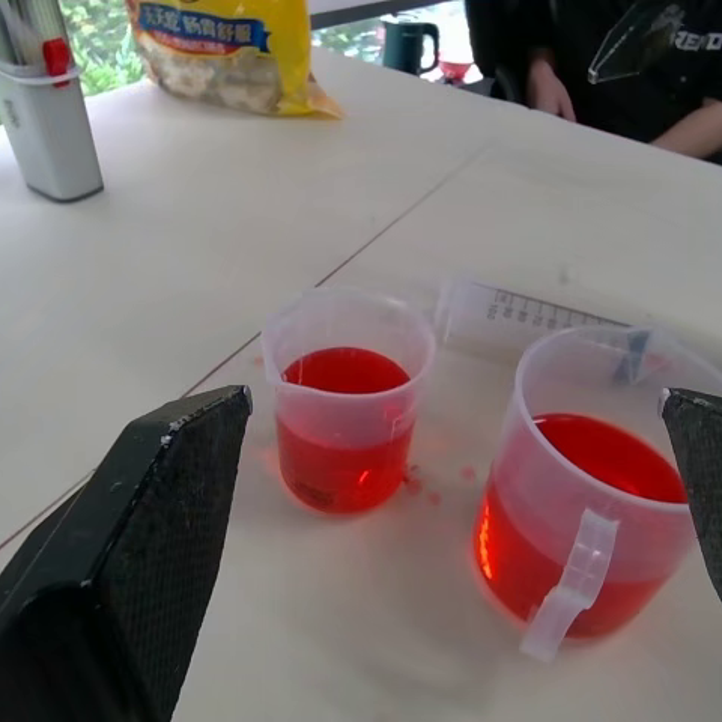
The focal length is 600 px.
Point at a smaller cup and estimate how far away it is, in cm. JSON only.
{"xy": [351, 399], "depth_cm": 23.6}
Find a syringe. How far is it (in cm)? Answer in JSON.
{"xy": [548, 316], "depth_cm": 36.5}
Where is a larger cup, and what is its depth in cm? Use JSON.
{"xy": [603, 498], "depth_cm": 18.9}
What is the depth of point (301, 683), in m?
0.238
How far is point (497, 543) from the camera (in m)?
0.240
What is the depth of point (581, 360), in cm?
25.7
